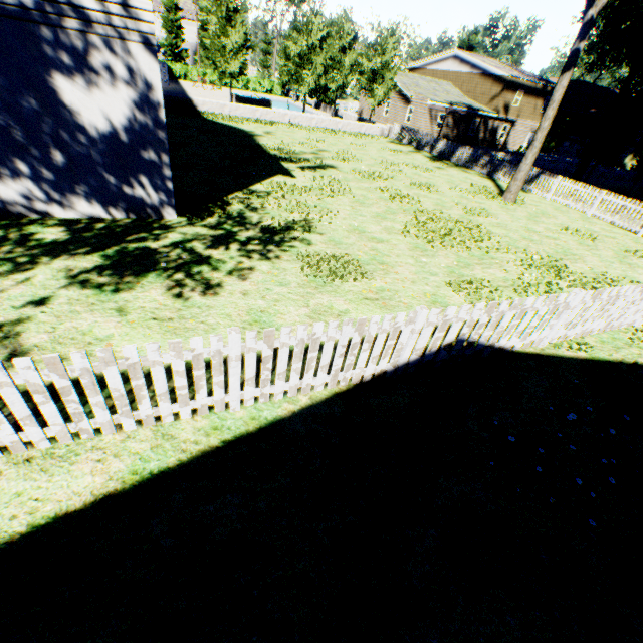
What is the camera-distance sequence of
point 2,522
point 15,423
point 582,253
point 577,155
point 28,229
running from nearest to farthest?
point 2,522 → point 15,423 → point 28,229 → point 582,253 → point 577,155

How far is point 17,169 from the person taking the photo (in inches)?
267

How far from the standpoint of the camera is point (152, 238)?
7.45m

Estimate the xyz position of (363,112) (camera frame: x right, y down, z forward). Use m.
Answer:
(5.85, -29.40, 45.12)

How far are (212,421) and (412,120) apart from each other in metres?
42.0

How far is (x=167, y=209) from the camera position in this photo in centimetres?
830

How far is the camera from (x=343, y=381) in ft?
15.1

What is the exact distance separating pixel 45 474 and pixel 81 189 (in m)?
6.78

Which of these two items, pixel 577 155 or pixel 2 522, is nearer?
pixel 2 522

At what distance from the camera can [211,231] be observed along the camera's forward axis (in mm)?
8242

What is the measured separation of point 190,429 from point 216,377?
783mm

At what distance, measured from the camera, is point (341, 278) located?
7254 mm

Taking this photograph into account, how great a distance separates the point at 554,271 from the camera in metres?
9.69

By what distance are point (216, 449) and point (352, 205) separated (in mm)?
10327

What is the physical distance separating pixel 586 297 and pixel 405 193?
1041 cm

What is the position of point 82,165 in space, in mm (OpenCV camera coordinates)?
(-5291, -3464, 7129)

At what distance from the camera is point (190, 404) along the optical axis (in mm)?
3787

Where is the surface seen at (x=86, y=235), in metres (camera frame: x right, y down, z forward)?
(-5.17, -1.89, 7.09)

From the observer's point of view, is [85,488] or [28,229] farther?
[28,229]

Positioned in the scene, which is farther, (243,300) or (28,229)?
(28,229)

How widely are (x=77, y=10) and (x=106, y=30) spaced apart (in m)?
0.45

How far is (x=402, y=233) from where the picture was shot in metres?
10.4

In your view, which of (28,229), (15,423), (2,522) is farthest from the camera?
(28,229)
